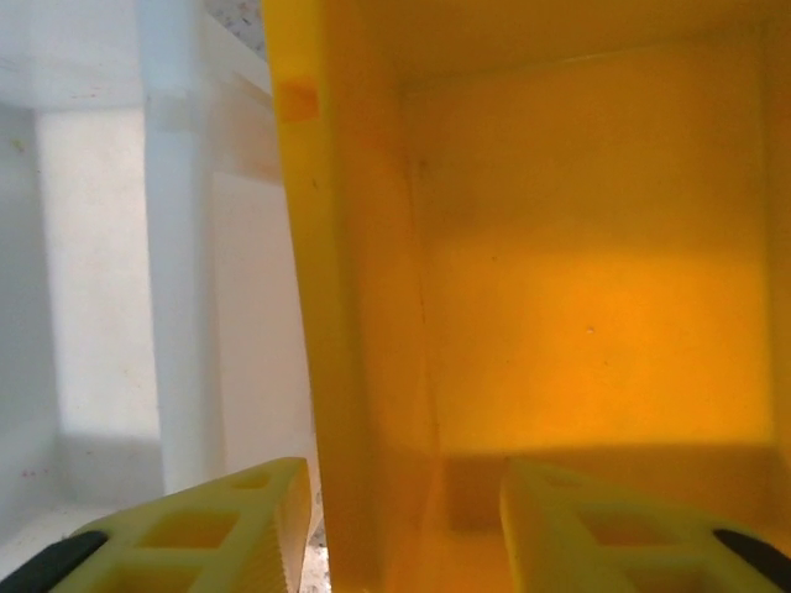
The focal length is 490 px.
the white plastic bin at (136, 433) lateral displacement from the fingertips	left 98 mm
the yellow-orange bin at (539, 188) lateral displacement from the fingertips	right 40 mm
Hand cam up/down from the gripper axis for the yellow-orange bin at (539, 188)	up
distance camera to the white plastic bin at (136, 433)	177 mm
camera depth of the yellow-orange bin at (539, 188)	142 mm
